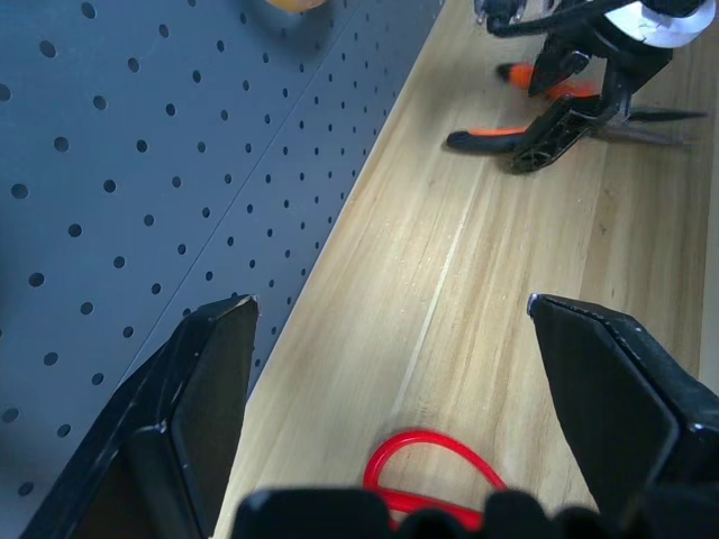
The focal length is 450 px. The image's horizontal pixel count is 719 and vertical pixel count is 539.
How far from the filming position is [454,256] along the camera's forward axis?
0.984ft

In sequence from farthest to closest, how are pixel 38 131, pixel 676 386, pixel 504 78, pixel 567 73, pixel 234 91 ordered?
1. pixel 504 78
2. pixel 567 73
3. pixel 234 91
4. pixel 38 131
5. pixel 676 386

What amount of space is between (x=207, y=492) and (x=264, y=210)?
217mm

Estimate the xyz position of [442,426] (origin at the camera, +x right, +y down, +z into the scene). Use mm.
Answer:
(46, 86, 247)

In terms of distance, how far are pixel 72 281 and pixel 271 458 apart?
15.3cm

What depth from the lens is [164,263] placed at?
217mm

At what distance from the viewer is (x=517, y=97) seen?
35.5 cm

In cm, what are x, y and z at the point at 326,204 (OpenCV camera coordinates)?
(-2.4, -5.0, 32.8)

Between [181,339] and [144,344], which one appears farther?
[144,344]

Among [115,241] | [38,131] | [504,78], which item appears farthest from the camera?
[504,78]

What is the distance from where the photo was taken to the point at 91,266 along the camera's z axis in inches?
7.33

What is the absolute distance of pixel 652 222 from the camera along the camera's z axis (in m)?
0.270

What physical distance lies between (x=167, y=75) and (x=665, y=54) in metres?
0.245

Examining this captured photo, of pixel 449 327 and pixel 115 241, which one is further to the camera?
pixel 449 327

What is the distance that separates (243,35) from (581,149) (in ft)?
0.777

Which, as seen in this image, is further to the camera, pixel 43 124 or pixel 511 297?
pixel 511 297

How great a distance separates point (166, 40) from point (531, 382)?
0.250 metres

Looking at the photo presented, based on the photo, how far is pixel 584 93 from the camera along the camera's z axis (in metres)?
0.333

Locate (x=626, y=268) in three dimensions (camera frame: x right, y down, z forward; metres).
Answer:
(0.158, -0.002, 0.260)

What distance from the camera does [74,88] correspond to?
0.547 feet

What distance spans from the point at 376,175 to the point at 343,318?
125 millimetres

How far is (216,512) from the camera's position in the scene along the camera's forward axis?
0.245 feet

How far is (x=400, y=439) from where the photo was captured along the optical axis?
245 millimetres
